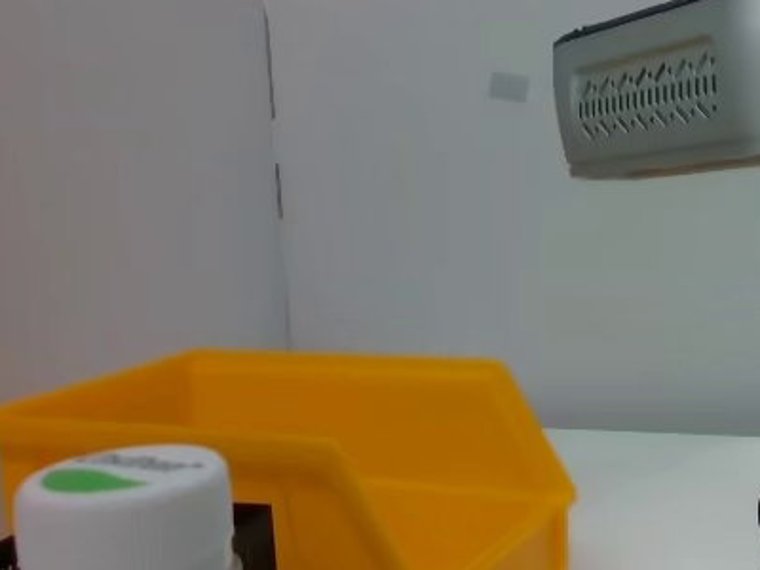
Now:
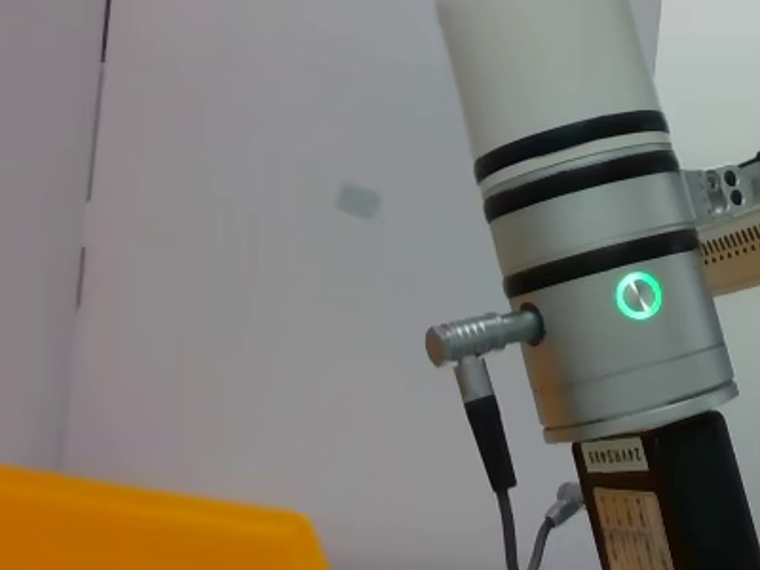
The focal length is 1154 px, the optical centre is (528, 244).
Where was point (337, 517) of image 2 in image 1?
[532, 375]
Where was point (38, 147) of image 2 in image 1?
[224, 81]
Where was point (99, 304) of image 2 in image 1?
[298, 213]
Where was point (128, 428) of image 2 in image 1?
[340, 318]
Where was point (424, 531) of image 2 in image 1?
[612, 378]
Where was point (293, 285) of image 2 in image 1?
[462, 173]
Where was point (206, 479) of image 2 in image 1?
[414, 354]
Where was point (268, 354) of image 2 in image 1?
[450, 238]
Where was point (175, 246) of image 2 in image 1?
[354, 152]
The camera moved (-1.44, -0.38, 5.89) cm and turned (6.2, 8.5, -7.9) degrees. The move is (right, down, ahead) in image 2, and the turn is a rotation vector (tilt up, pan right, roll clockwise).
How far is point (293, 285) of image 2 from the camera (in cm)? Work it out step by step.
Match in image 1: (462, 173)
Lens distortion: small
With the camera's turn undone = (462, 173) rotated by (-6.2, -8.5, 7.9) degrees = (290, 277)
Parallax in y = 277 − 285 = -8 px, too small to triangulate
Estimated depth ≈ 82.9 cm
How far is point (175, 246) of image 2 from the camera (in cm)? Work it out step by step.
Match in image 1: (354, 152)
Lens distortion: small
With the camera's turn undone = (354, 152) rotated by (-6.2, -8.5, 7.9) degrees = (181, 240)
Parallax in x = 181 − 175 = 6 px, too small to triangulate
Estimated depth ≈ 83.8 cm
